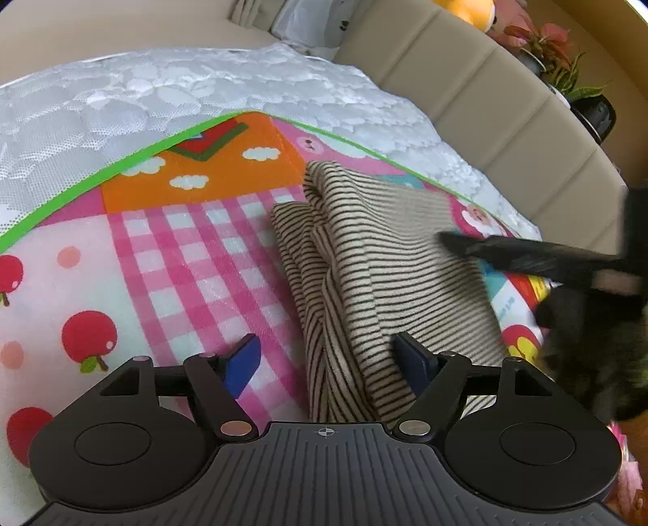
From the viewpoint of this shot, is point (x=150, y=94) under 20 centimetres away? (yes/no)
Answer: No
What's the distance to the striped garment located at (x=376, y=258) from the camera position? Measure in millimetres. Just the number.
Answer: 149
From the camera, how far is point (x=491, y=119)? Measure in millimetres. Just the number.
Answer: 629
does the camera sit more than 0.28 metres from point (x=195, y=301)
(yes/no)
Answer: No
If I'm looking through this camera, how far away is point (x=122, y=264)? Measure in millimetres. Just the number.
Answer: 142
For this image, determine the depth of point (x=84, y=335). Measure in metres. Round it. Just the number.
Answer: 0.11
